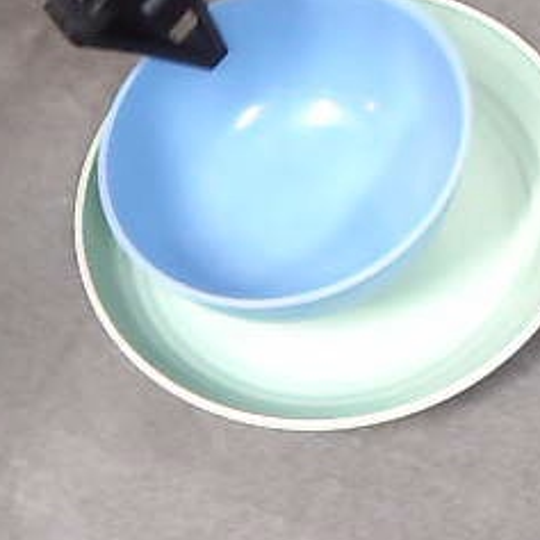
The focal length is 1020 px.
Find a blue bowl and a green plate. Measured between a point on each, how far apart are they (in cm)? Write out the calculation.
Blue bowl: at (270, 178), depth ≈ 42.8 cm
Green plate: at (388, 349), depth ≈ 39.2 cm
Difference in the image plane ≈ 8.5 cm
Depth difference = 42.8 - 39.2 = 3.6 cm
Distance = √(difference in the image plane² + depth difference²) = √(8.5² + 3.6²) = 9.2 cm
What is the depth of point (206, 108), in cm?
42.2
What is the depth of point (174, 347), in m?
0.404
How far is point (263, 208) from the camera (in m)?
0.423
